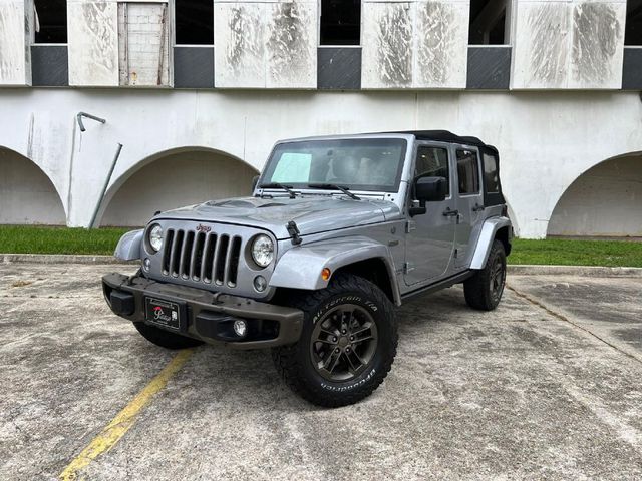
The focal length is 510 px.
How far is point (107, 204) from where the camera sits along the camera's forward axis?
44.5ft

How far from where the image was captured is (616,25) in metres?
11.6

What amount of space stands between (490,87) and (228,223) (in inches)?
423

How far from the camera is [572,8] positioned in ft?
38.2

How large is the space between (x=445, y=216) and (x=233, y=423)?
8.82 ft

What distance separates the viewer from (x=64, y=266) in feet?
28.8

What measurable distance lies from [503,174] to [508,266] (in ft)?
14.8

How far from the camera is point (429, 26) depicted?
11.8 m

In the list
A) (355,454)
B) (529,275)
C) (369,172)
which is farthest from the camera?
(529,275)

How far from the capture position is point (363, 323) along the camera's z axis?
3330 mm

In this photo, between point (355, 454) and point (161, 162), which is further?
point (161, 162)

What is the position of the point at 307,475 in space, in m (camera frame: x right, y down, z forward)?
(-0.07, 1.17, 2.50)

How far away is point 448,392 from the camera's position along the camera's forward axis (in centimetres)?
351

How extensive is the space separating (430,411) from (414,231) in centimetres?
151

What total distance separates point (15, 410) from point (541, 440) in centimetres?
318

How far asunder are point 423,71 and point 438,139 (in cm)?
795

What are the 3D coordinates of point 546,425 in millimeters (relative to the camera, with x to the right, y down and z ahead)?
(1361, 1118, 3053)

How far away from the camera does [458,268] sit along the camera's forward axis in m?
5.07

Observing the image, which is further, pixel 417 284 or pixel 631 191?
pixel 631 191

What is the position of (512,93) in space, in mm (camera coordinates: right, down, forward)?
(4673, -3593, 12352)

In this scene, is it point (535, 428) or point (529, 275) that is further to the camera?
point (529, 275)

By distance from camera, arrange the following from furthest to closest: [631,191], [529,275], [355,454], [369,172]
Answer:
[631,191] > [529,275] > [369,172] > [355,454]

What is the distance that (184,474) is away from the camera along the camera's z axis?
8.20 feet
